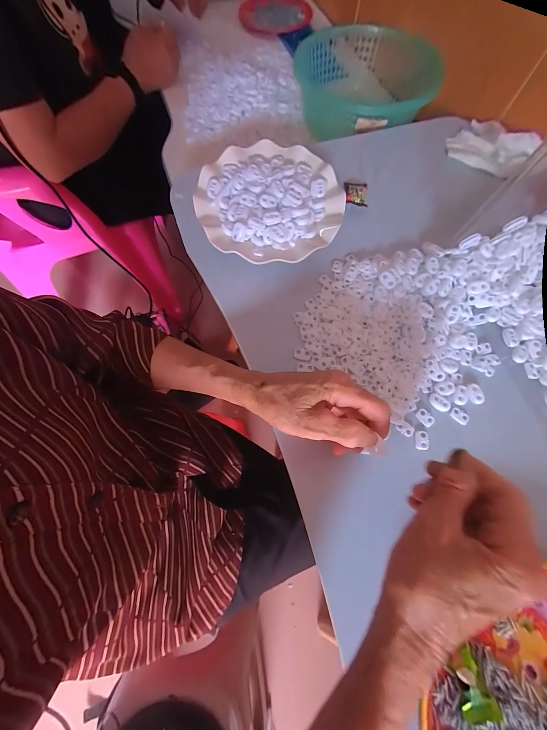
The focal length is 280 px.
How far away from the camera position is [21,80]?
0.45m

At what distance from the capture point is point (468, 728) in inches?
7.99

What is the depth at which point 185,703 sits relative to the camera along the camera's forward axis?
50.2 cm

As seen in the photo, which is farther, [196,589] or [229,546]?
[229,546]

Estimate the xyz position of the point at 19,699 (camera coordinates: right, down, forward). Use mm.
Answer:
(-153, 201, 169)

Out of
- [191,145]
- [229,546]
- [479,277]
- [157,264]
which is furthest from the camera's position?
[157,264]

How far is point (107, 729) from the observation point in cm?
49.0

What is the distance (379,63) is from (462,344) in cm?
53.5

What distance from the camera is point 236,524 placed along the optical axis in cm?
37.6

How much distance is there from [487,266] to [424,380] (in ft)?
0.50

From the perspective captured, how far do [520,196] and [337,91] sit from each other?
42.5 centimetres

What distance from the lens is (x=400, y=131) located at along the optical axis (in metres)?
0.40

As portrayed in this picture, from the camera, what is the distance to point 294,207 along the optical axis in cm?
33.4

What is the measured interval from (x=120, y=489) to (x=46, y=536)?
7.3cm

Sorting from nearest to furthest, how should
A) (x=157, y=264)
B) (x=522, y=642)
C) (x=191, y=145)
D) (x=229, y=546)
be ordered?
(x=522, y=642)
(x=229, y=546)
(x=191, y=145)
(x=157, y=264)

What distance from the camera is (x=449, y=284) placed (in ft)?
1.07

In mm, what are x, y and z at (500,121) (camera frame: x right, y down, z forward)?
(330, -353, 408)

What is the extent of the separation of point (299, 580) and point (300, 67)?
3.870 ft

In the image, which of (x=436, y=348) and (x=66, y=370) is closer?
(x=66, y=370)

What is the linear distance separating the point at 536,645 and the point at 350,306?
331 mm

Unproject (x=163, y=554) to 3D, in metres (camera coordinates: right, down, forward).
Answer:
(-0.133, 0.229, 0.340)

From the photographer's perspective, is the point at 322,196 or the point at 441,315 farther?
the point at 322,196

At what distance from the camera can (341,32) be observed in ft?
1.46
